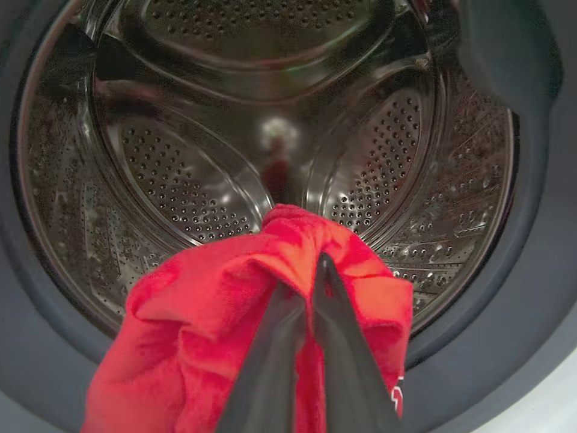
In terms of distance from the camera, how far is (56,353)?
0.557ft

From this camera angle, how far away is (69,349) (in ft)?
0.585

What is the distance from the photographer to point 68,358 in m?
0.175

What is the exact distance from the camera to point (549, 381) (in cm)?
14.3

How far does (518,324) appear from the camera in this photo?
0.524ft

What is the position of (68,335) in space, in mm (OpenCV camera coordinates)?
(-130, 70, 184)

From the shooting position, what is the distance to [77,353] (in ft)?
0.594

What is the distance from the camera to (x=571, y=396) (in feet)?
0.476

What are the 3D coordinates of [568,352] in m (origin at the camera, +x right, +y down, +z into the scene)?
(0.143, 0.070, 0.135)

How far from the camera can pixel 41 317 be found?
0.176m

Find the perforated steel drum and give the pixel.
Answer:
(186,181)
